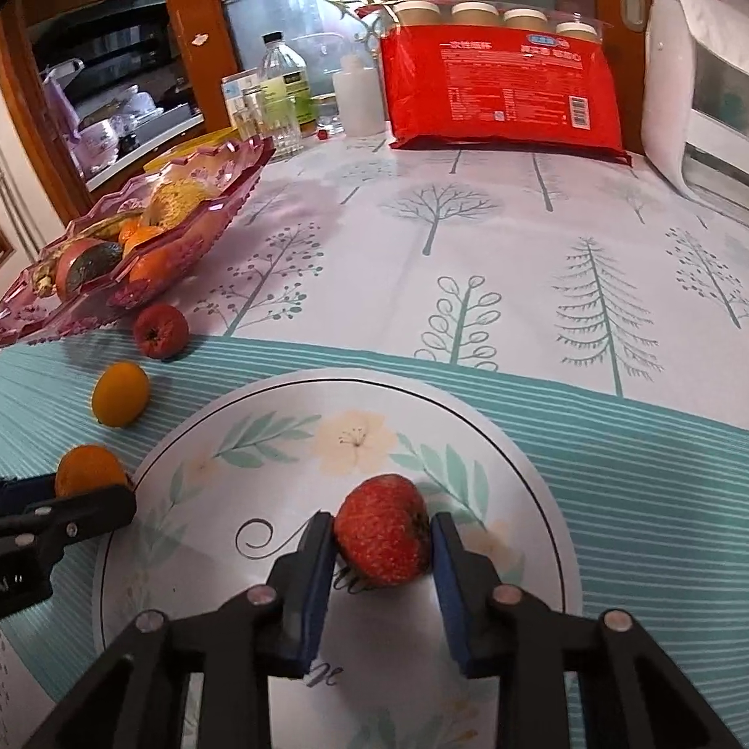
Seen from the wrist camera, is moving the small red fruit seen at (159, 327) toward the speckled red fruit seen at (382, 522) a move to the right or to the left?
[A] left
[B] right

B

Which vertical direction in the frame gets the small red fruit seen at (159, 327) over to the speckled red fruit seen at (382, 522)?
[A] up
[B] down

B

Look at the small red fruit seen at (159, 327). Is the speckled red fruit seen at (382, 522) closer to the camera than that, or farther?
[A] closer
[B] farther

A

